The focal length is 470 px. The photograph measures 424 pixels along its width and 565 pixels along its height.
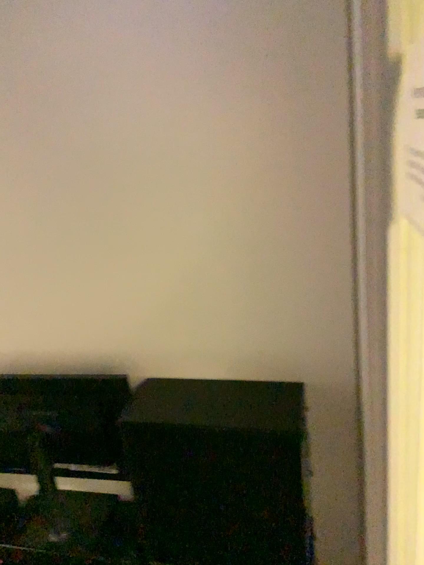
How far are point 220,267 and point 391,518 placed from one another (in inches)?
25.9

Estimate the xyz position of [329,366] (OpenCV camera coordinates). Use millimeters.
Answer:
(309, 236, 1234)

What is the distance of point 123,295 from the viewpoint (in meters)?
1.30

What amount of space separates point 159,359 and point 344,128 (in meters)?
0.78

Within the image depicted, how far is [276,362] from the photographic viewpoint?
126 centimetres

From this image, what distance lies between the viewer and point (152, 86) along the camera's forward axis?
3.59 feet

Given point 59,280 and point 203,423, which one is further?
point 59,280

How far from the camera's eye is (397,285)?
729 mm

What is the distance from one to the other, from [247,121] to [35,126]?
1.78ft

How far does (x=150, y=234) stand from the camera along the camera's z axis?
1221 mm

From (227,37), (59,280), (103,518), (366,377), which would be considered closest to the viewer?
(366,377)

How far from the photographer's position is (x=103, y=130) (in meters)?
1.16

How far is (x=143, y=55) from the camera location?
3.53 feet

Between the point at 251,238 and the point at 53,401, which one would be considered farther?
the point at 53,401

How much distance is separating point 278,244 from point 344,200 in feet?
0.61

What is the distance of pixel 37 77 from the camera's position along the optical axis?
1.15 meters

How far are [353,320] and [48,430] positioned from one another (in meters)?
0.92

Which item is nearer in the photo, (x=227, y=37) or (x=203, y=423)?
(x=227, y=37)

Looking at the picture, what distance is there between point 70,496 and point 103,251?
852 millimetres

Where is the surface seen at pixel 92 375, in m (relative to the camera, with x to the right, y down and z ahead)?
(-0.36, 0.30, 1.41)

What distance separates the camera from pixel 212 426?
1.13 m

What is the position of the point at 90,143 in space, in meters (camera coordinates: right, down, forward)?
(-0.30, -0.33, 1.18)

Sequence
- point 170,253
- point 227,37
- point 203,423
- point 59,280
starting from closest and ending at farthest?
point 227,37 → point 203,423 → point 170,253 → point 59,280
